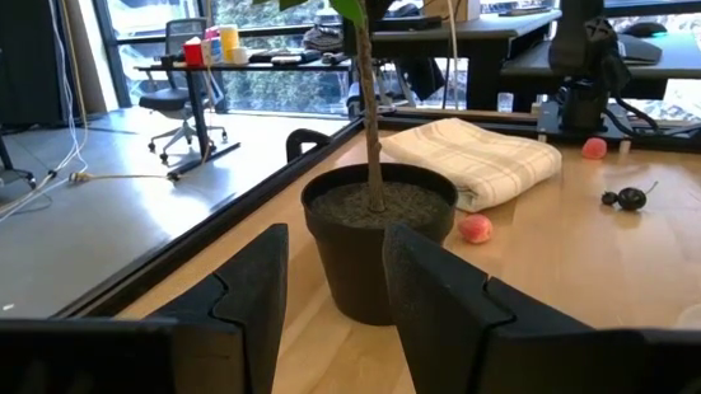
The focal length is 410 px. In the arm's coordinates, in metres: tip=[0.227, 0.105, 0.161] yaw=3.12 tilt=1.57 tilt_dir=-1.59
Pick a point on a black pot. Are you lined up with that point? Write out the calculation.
Black pot: pixel (350, 245)
Spot straight below the gripper: below the picture
Offset right in the picture ≈ 0.016 m
Offset up in the picture ≈ 0.147 m
Picture right, in the arm's axes = (cos(yaw), sin(yaw)) = (cos(3.12), sin(3.12)) = (-1.000, 0.022)
Picture up, in the arm's axes = (-sin(yaw), cos(yaw)) = (-0.022, -1.000)
Move = offset right · picture right + offset up · picture up = 0.016 · (-1.000, 0.022) + 0.147 · (-0.022, -1.000) = (-0.019, -0.147) m
New position = tip + move = (0.227, 0.105) + (-0.019, -0.147) = (0.208, -0.042) m
Length of the move = √((-0.019)² + (-0.147)²) = 0.148 m
Lined up (within 0.02 m)? 0.148 ≥ 0.02, so no
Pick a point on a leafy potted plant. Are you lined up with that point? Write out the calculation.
Leafy potted plant: pixel (355, 203)
Spot straight below the gripper: below the picture
Offset right in the picture ≈ 0.027 m
Offset up in the picture ≈ 0.209 m
Picture right, in the arm's axes = (cos(yaw), sin(yaw)) = (cos(3.12), sin(3.12)) = (-1.000, 0.022)
Picture up, in the arm's axes = (-sin(yaw), cos(yaw)) = (-0.022, -1.000)
Move = offset right · picture right + offset up · picture up = 0.027 · (-1.000, 0.022) + 0.209 · (-0.022, -1.000) = (-0.032, -0.208) m
New position = tip + move = (0.227, 0.105) + (-0.032, -0.208) = (0.195, -0.103) m
Length of the move = √((-0.032)² + (-0.208)²) = 0.210 m
Lined up (within 0.02 m)? 0.210 ≥ 0.02, so no
